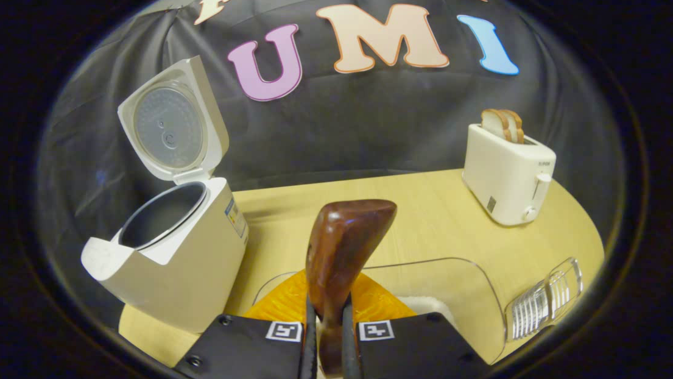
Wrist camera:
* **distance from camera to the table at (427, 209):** 37.3 centimetres
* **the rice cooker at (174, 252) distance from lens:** 15.1 centimetres
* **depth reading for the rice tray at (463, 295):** 19.0 centimetres
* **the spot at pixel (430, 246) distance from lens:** 28.9 centimetres
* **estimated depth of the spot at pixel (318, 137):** 61.5 centimetres
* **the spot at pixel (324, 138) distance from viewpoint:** 61.6 centimetres
